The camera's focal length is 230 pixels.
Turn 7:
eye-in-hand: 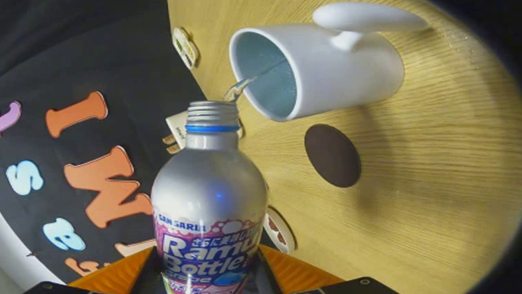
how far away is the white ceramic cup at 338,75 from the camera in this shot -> 11.8 cm.
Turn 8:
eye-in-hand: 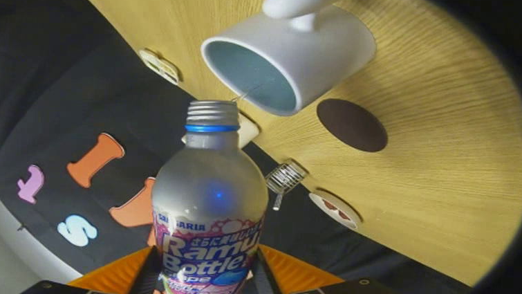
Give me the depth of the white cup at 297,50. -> 10.1 cm.
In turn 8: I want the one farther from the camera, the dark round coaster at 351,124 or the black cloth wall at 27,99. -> The black cloth wall.
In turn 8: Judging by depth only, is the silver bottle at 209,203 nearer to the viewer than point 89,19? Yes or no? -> Yes.
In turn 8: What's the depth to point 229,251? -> 10.3 cm.
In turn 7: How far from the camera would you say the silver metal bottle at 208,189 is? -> 9.7 cm.
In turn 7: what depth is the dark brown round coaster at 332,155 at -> 28.4 cm.
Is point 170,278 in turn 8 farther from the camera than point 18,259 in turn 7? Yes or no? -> No.
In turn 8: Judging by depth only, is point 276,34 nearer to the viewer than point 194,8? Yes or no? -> Yes.
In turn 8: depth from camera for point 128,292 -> 6.6 cm.
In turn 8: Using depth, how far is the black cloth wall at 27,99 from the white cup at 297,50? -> 118.6 cm.
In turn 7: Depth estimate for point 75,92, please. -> 68.1 cm.
